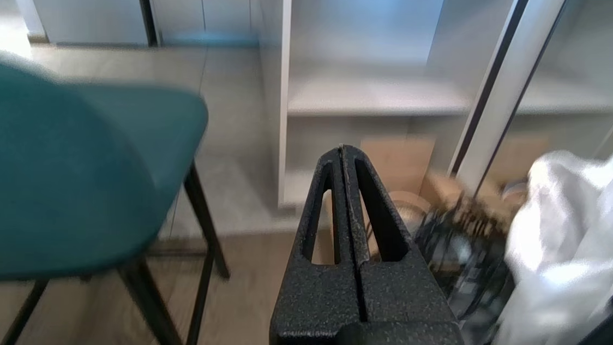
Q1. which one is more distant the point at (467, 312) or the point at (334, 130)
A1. the point at (334, 130)

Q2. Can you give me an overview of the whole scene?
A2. The view looks past a black gripper toward a floor that is part wood-look and part pale tile. A teal seat with dark legs stands on the left, and a white shelving unit stands behind. On the right are brown cardboard-like items, a tangle of dark material and a crumpled white bag or sheet.

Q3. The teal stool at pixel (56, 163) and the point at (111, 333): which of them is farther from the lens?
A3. the point at (111, 333)

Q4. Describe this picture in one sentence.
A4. A black gripper points into a room with a teal chair on the left, pale open shelves behind, and a white plastic-like bag on the right.

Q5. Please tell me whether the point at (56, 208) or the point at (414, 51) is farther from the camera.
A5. the point at (414, 51)

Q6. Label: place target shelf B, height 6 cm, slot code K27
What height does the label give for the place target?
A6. The label gives a height of 6 cm.

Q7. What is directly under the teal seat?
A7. Its dark legs and the floor are under the teal seat.

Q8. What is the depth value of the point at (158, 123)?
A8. 57.0 cm

